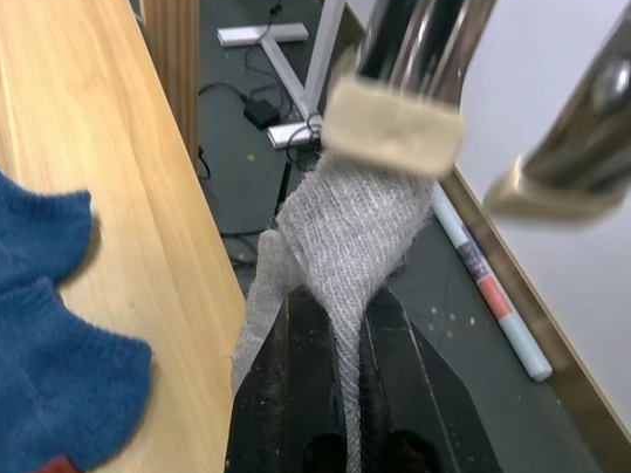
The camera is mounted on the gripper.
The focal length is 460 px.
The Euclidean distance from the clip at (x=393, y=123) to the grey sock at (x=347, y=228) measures 2 cm.
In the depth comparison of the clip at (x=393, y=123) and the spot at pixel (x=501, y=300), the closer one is the clip at (x=393, y=123).
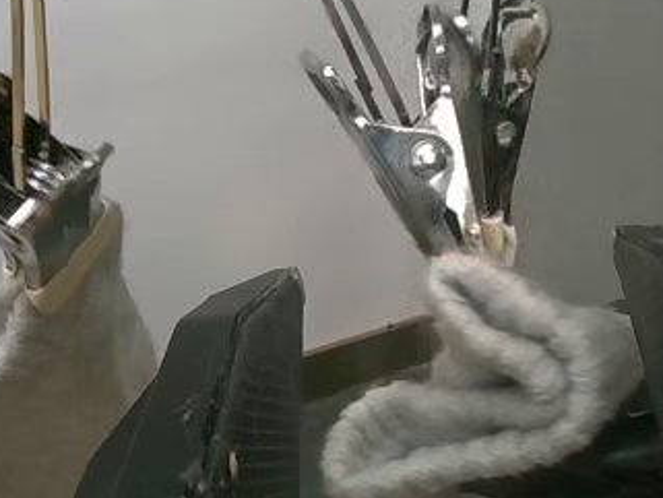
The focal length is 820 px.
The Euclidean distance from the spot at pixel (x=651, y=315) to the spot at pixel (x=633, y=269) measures 1 cm.
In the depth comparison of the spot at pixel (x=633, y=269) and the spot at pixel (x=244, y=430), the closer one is the spot at pixel (x=244, y=430).
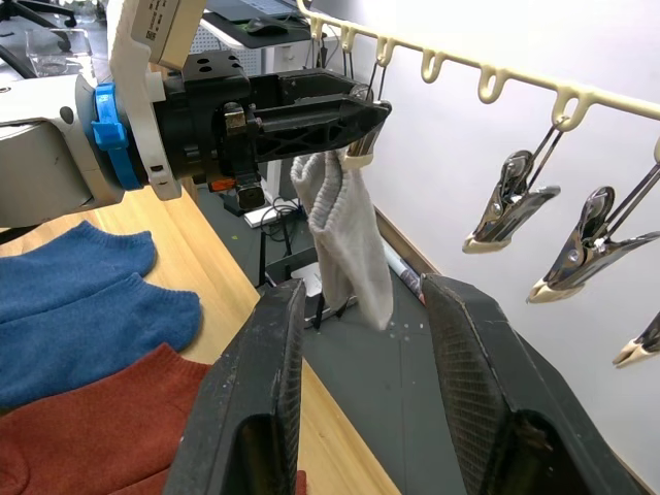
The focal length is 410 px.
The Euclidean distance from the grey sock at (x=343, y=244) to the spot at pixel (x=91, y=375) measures 22 cm.
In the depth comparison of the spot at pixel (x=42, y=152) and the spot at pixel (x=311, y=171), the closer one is the spot at pixel (x=42, y=152).
